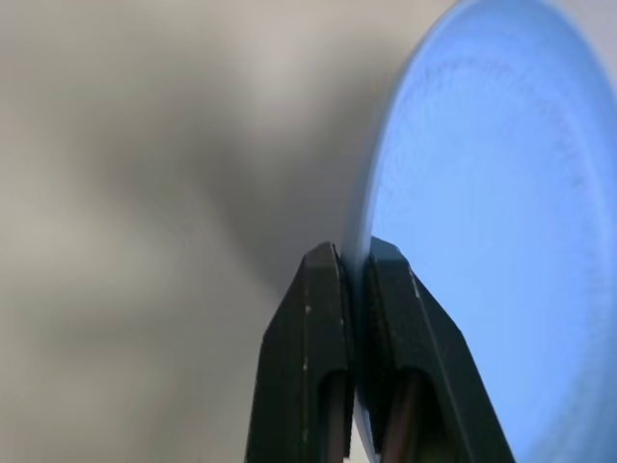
Operator: What's the camera's distance to point (362, 278)? Answer in centimetres. Answer in JSON.
Robot: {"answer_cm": 7.8}
Operator: How far does point (243, 225) lie from the point of view of this shot? Answer in centimetres. Answer in JSON.
Robot: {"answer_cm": 14.1}
Operator: Which one is more distant from the lens: point (203, 224) or point (518, 251)? Answer in JSON.
Robot: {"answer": "point (518, 251)"}
